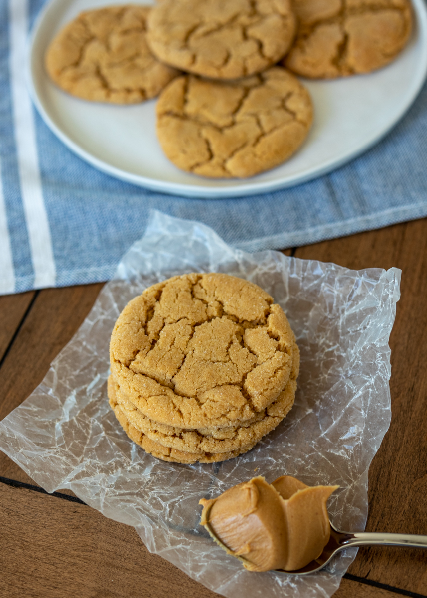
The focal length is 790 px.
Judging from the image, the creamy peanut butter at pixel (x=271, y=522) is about 4.9 cm long.
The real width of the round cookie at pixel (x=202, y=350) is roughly 8.0 cm.
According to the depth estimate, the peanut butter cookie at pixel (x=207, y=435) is 33.1 cm from the camera.
